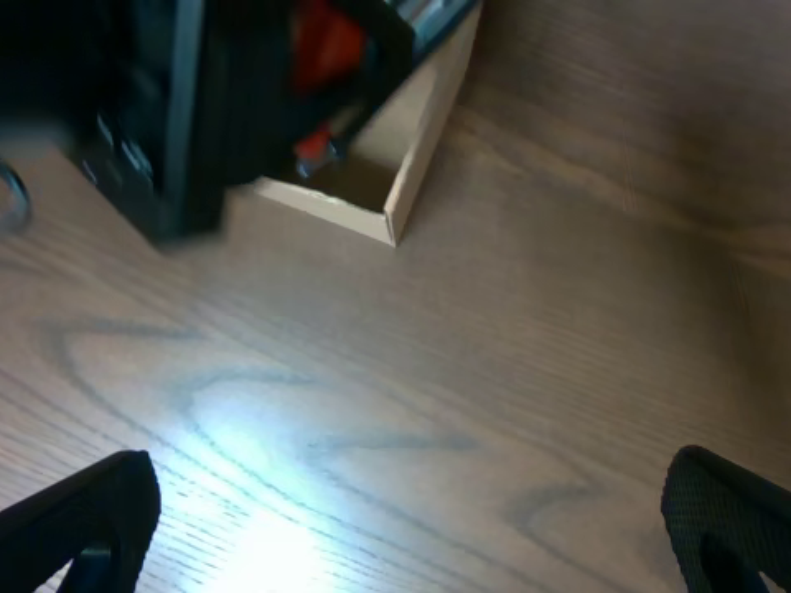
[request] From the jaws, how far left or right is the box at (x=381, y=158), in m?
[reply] 0.020 m left
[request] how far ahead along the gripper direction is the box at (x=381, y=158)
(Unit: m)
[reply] 0.295 m
